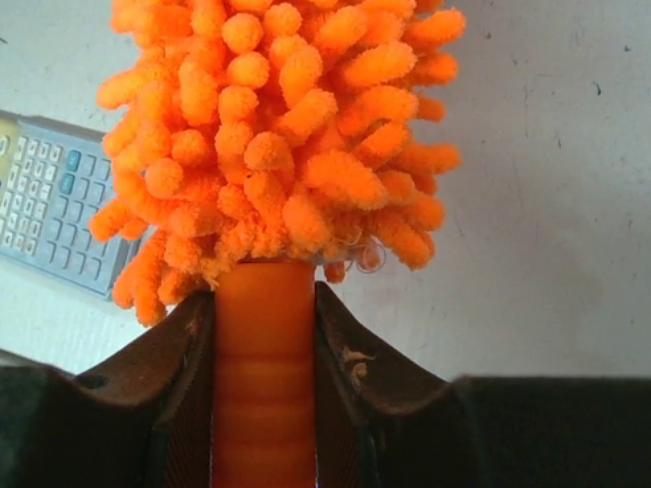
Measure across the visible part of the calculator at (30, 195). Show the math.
Actual size ≈ 8.4 cm
Endpoints: (6, 258), (60, 123)
Size in pixels = √((60 - 6)² + (258 - 123)²) = 145 px
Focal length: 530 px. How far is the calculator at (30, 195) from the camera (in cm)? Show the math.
Depth = focal length · actual size / size in pixels = 530 · 8.4 / 145 = 30.7 cm
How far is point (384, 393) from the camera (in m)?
0.071
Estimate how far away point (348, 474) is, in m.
0.067
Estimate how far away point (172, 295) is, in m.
0.121
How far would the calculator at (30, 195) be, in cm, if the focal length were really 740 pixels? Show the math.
Depth = focal length · actual size / size in pixels = 740 · 8.4 / 145 = 42.9 cm
